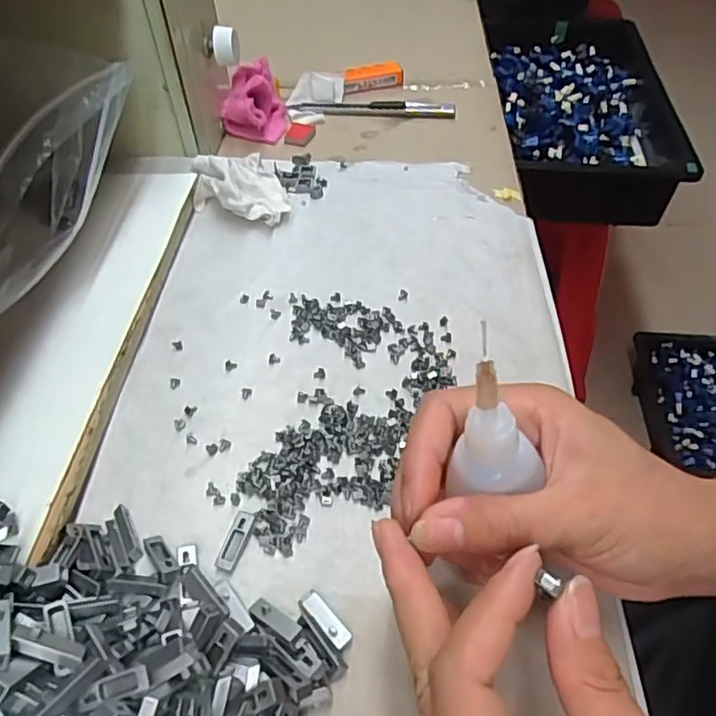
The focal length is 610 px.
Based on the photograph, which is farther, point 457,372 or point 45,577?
point 457,372

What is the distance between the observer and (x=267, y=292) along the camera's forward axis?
357 mm

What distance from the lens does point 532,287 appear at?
352 mm

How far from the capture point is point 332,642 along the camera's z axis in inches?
8.90

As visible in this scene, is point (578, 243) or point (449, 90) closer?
point (449, 90)

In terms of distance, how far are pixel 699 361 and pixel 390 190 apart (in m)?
0.939

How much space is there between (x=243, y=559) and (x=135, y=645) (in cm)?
5.2

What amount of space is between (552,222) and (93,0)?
60.5 centimetres

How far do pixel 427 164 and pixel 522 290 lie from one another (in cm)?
14.0

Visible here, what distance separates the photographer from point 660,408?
1.056 metres

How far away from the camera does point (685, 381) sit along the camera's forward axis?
42.78 inches

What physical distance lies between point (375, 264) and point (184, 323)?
0.118 m

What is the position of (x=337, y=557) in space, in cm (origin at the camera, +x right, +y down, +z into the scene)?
(-0.9, 8.2, 25.3)

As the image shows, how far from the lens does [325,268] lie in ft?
1.207

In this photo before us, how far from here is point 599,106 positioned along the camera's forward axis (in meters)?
0.887

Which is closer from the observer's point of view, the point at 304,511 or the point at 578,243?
the point at 304,511

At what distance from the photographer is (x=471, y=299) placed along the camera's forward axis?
1.142 ft

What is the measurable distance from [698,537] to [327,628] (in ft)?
0.433

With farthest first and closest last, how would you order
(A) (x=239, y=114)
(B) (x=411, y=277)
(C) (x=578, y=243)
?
(C) (x=578, y=243)
(A) (x=239, y=114)
(B) (x=411, y=277)

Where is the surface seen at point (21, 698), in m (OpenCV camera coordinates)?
(-0.103, 0.105, 0.189)

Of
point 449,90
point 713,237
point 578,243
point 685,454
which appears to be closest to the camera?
point 449,90

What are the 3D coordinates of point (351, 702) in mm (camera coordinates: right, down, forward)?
(-2, 122, 218)

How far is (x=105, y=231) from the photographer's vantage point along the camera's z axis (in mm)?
359
